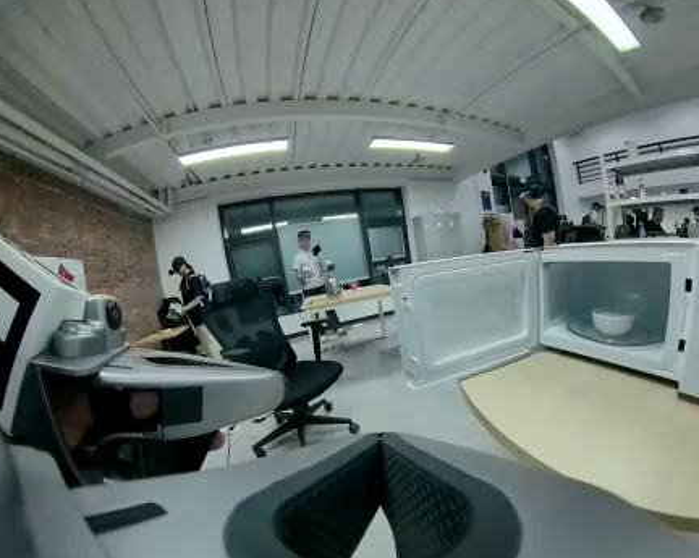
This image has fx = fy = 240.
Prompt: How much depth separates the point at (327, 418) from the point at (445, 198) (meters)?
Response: 3.41 metres farther.

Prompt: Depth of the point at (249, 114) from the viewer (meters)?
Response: 2.26 metres or so.

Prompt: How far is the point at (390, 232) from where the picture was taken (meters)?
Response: That's 4.96 metres.

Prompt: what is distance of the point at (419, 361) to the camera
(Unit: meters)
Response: Its depth is about 0.44 metres.

